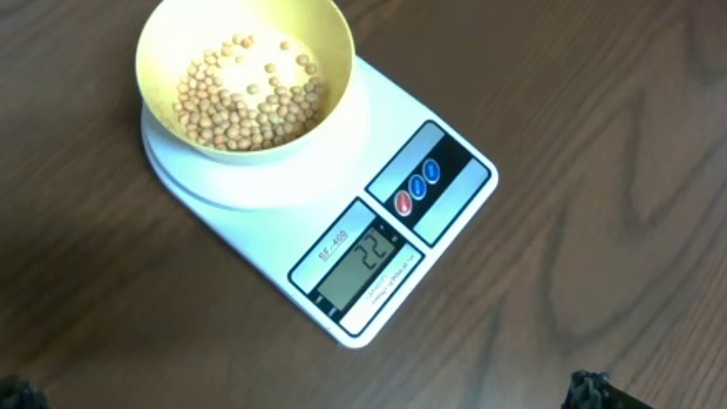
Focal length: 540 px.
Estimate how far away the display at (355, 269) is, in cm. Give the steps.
Real size ≈ 5.2 cm
Edge pixels: (329, 300), (384, 236)
Size in pixels = √((384 − 329)² + (300 − 236)²) = 84 px
Depth = focal length × real size ÷ size in pixels = 540 × 5.2 ÷ 84 = 33.4 cm
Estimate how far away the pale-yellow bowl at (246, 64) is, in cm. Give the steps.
Real size ≈ 11.9 cm
Edge pixels: (136, 64), (354, 64)
Size in pixels = 354 − 136 = 218 px
Depth = focal length × real size ÷ size in pixels = 540 × 11.9 ÷ 218 = 29.5 cm
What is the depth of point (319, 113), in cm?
32.1
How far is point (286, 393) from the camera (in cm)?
31.6
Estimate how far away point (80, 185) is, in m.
0.357
